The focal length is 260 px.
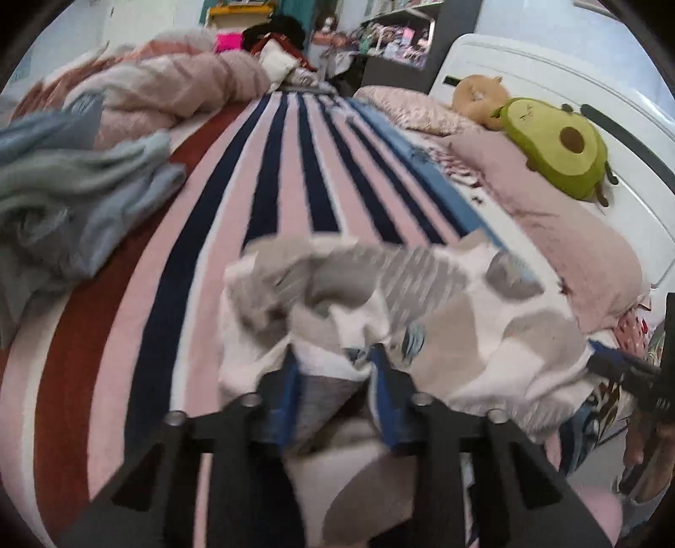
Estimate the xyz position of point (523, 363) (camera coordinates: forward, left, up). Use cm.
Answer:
(12.3, -11.7, -5.0)

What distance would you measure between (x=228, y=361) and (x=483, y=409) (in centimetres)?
14.9

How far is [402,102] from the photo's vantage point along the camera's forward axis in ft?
2.591

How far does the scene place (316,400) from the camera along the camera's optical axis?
106 millimetres

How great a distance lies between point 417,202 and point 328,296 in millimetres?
280

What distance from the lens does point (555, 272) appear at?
317 millimetres

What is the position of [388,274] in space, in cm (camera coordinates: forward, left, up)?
(17.6, -3.7, 0.6)

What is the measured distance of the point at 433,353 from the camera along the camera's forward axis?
5.28 inches

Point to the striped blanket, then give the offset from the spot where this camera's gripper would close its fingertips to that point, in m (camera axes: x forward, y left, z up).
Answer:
(295, 168), offset (0.238, 0.061, 0.211)

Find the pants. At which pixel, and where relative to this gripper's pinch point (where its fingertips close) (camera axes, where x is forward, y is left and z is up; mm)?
[422, 320], offset (18, -53, 12)

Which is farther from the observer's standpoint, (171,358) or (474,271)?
(474,271)

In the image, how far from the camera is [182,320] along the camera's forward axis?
0.164 meters

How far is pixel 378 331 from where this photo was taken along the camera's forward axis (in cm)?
14.0

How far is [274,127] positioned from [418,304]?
1.860 ft

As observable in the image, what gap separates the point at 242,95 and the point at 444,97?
3.338ft

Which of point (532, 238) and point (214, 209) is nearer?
point (214, 209)

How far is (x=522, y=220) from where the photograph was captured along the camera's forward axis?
390 mm

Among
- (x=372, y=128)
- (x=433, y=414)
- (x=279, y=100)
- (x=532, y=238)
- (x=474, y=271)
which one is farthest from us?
(x=279, y=100)

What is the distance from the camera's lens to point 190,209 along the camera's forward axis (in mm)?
254
